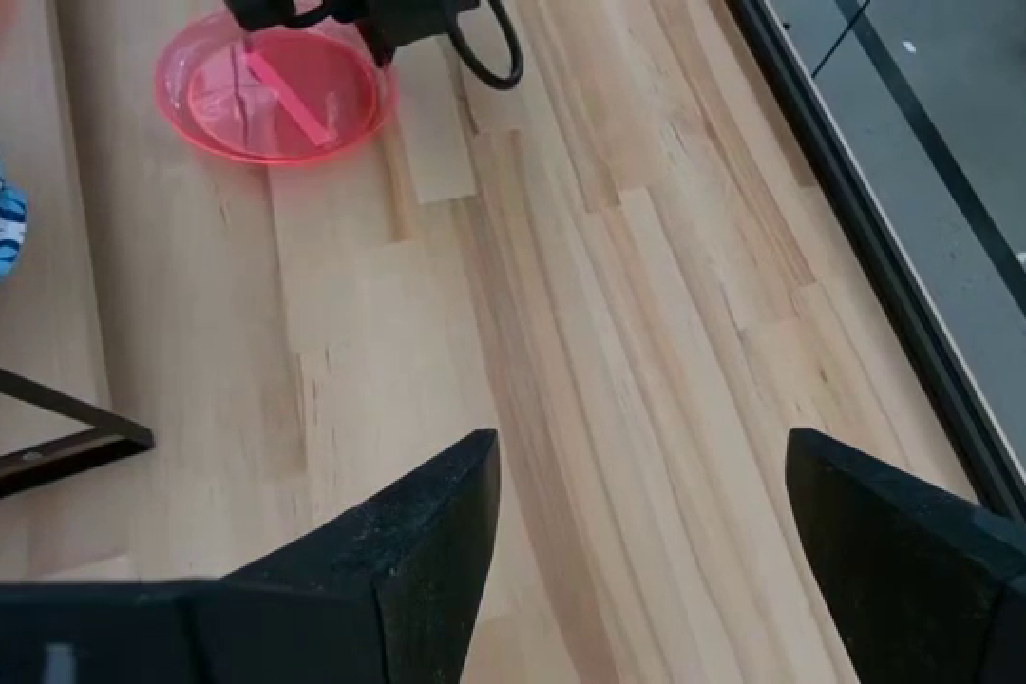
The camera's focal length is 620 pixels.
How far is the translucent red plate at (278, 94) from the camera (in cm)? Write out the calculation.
Actual size ≈ 15.7 cm
Edges: (157, 80), (392, 101)
Size in pixels = sqrt((392 - 157)^2 + (101 - 80)^2) = 236 px
Distance = focal length * actual size / size in pixels = 620 * 15.7 / 236 = 41.2 cm
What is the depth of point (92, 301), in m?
0.332
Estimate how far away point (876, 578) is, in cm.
7.9
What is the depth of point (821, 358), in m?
0.409
